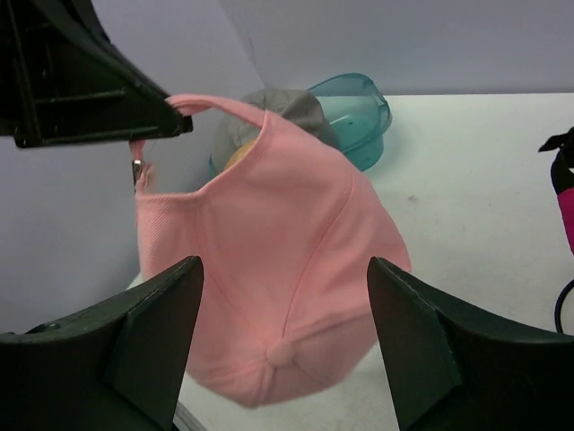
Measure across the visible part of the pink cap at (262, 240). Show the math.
Physical size: about 16.1 cm
Edges: (197, 380), (312, 136)
Size in pixels = sqrt((312 - 197)^2 + (380 - 136)^2) = 270 px
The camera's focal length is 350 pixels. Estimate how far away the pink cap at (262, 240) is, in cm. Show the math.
Distance from the camera = focal length * physical size / size in pixels = 350 * 16.1 / 270 = 20.9 cm
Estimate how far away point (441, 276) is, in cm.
46.2
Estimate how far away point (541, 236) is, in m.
0.435
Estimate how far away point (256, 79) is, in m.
0.948
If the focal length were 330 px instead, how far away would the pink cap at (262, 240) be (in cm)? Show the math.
Distance from the camera = focal length * physical size / size in pixels = 330 * 16.1 / 270 = 19.7 cm
